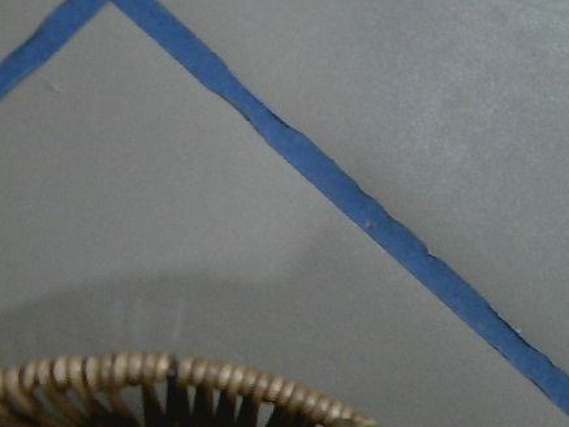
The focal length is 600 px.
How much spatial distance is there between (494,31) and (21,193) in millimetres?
161

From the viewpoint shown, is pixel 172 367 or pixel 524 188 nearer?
pixel 172 367

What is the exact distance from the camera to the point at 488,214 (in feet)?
0.641

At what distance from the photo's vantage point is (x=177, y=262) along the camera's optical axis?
18.9cm

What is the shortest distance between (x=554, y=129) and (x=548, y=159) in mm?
10

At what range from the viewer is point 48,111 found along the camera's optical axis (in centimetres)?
19.2

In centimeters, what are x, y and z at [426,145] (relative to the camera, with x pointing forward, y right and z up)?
(19.6, 4.7, 2.2)

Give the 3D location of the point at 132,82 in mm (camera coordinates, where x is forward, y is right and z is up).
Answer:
(193, -48, 41)

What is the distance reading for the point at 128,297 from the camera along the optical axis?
18.8cm

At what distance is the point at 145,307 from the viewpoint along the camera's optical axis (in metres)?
0.188

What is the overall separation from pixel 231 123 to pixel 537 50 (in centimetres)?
10.6

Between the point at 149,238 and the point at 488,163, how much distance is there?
0.113 metres

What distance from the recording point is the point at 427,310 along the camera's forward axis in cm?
19.2

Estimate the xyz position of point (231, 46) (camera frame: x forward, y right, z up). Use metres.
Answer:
(0.196, -0.017, 0.054)

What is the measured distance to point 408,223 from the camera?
0.194 metres

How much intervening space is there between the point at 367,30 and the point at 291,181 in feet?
0.185

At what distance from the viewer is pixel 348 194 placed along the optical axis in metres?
0.194

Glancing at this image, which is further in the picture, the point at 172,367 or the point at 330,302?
the point at 330,302

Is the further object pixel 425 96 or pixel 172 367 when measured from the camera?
pixel 425 96

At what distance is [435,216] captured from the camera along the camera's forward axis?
19.4cm
